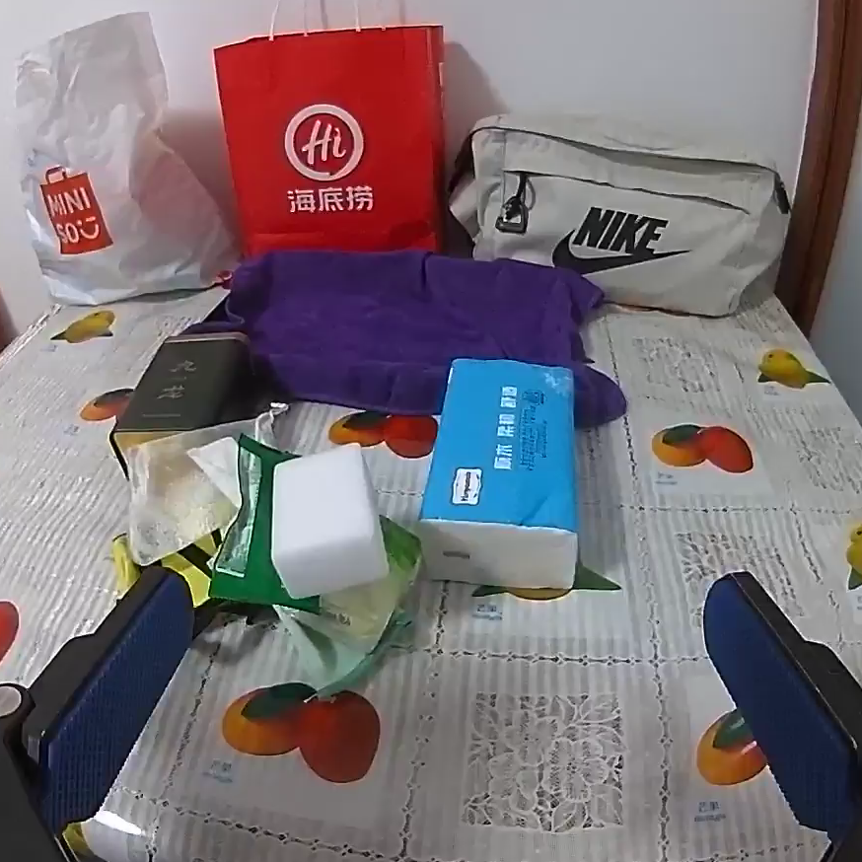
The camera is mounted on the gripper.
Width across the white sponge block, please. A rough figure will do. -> about 51 mm
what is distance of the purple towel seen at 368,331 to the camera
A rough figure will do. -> about 573 mm
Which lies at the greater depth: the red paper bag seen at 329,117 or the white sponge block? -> the red paper bag
